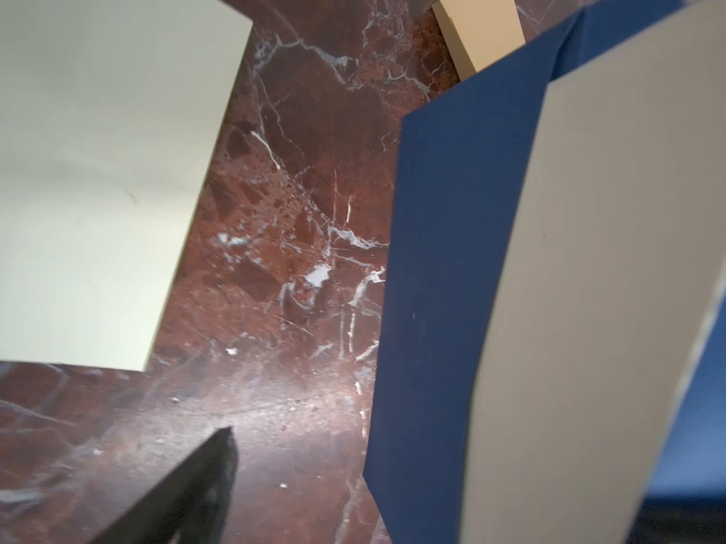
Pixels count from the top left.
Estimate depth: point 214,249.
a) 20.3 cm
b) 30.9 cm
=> a)
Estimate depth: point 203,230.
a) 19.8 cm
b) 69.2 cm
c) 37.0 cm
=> a)
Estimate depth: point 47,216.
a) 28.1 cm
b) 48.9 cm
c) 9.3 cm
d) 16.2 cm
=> d)
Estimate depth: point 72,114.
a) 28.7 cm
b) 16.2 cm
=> b)
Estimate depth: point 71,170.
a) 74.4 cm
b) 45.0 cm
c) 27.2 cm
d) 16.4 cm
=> d)
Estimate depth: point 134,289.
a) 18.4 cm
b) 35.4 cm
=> a)
